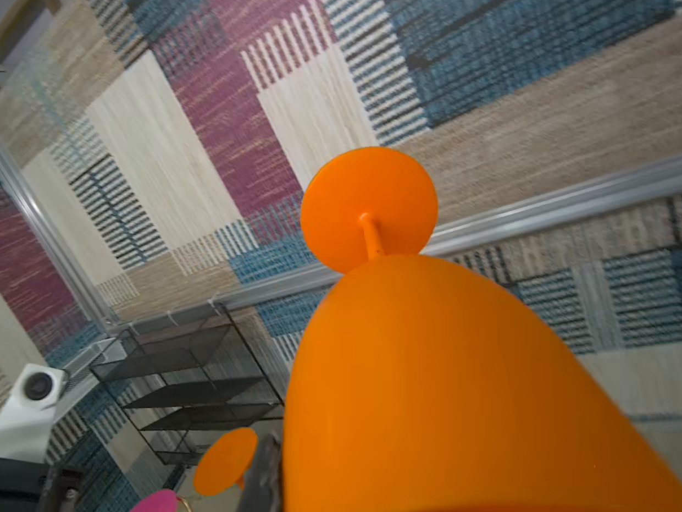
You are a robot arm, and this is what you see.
Camera distance of point (216, 103) (cm)? 57.5 cm
Estimate the distance between the camera and point (195, 142). I need it in cm. 61.3 cm
depth from camera for point (270, 359)
I need it in cm. 81.4 cm
What depth would a depth sensor at the camera report for point (233, 232) (cm)? 68.4 cm
Which one is farther, camera-wise: point (166, 488) or point (606, 55)? point (166, 488)
In three-dimensional space, how far apart are point (216, 103) and point (606, 55) (cm)? 51.0 cm
